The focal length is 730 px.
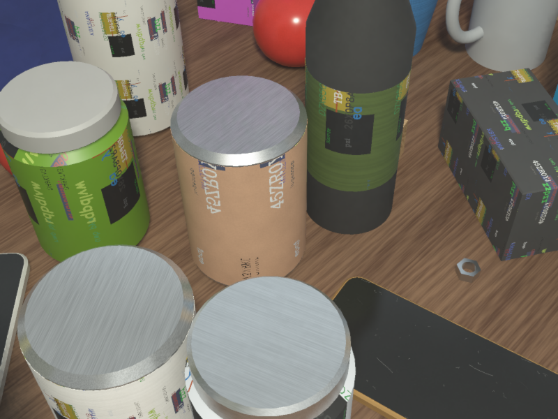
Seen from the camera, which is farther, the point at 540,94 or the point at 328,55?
the point at 540,94

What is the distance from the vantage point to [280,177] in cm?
38.6

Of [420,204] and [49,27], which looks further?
[49,27]

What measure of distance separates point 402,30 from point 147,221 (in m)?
0.20

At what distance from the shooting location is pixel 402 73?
1.299 feet

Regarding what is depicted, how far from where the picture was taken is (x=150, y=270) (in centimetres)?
31.9

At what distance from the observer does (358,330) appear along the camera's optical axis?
1.366 ft

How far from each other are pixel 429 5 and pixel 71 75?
0.29 meters

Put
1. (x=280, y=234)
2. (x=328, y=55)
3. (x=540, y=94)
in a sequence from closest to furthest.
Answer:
(x=328, y=55) → (x=280, y=234) → (x=540, y=94)

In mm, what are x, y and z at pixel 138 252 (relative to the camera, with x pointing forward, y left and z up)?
(326, 63, -19)

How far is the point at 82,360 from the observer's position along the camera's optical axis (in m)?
0.29

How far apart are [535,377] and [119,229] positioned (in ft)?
0.83

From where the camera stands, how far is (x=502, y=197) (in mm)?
441

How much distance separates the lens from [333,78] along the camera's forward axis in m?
0.39

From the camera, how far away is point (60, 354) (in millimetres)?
291

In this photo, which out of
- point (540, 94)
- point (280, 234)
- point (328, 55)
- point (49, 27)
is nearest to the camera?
point (328, 55)

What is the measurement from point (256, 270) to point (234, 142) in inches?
3.58

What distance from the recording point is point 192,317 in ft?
1.01

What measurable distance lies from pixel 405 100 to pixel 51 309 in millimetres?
227

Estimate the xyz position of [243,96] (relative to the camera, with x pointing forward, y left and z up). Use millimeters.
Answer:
(401, 19, 62)

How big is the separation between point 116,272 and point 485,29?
0.39 metres

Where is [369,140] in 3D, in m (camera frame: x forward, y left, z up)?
(0.418, -0.052, 0.039)
